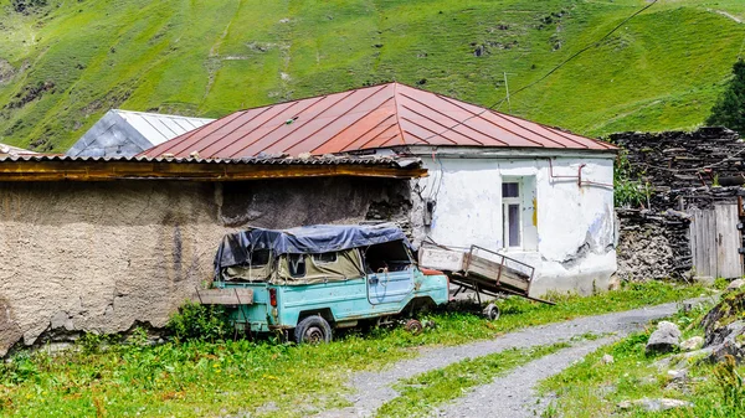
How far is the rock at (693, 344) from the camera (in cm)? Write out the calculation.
Edges: (679, 346), (704, 340)
Physical span ≈ 29.9 cm
Span in the image = √((704 - 679)² + (346 - 340)²) = 26 px
Focal length ≈ 810 px
Distance from the camera = focal length · physical span / span in the image = 810 · 29.9 / 26 = 931.5 cm
